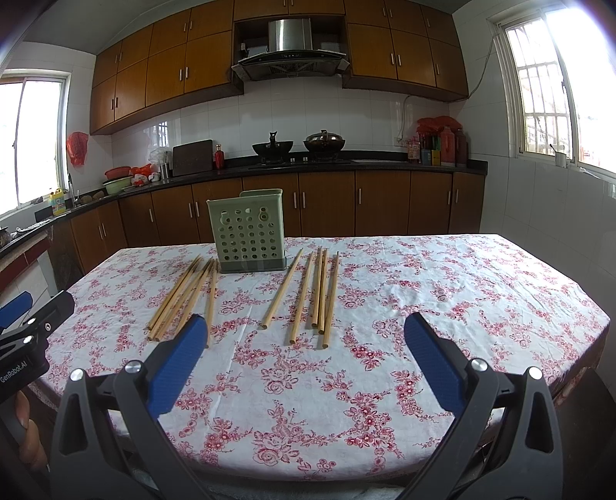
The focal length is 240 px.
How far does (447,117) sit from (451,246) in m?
1.984

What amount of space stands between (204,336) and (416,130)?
2.438 metres

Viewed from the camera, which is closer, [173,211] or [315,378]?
[315,378]

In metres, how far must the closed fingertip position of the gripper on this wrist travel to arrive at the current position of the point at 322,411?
0.124

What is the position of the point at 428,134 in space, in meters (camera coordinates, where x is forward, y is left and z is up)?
(1.781, -1.117, 1.071)

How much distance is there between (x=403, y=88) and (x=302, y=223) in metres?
1.525

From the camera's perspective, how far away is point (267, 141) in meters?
1.935

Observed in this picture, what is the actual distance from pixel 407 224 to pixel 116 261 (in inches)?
68.84

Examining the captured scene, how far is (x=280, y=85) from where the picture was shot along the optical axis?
1.740m

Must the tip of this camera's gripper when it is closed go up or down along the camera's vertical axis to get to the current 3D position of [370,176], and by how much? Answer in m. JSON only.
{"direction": "up", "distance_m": 0.550}

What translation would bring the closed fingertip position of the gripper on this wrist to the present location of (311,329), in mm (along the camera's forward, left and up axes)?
(163, -5, -64)

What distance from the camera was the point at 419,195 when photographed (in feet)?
5.172

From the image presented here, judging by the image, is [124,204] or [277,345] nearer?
[277,345]

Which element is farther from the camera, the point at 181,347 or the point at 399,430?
the point at 399,430

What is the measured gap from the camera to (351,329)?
28.5 centimetres

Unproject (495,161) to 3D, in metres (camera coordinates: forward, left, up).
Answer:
(1.346, -1.517, 0.722)

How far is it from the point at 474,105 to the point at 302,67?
1541mm

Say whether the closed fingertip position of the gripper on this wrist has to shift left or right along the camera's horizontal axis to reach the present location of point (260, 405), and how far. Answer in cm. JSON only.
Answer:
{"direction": "left", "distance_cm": 4.5}

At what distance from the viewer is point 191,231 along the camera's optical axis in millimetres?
1631

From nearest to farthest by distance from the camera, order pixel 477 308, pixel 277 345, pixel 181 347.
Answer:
pixel 181 347, pixel 277 345, pixel 477 308

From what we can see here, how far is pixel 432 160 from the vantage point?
1.800m

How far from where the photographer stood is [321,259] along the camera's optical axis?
1.554 feet

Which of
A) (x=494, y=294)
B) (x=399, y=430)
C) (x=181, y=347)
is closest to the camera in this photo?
(x=181, y=347)

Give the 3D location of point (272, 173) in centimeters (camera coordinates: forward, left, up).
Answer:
(150.3, 22.9, 51.7)

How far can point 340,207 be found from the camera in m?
1.606

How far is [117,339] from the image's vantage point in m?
0.246

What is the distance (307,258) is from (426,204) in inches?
58.22
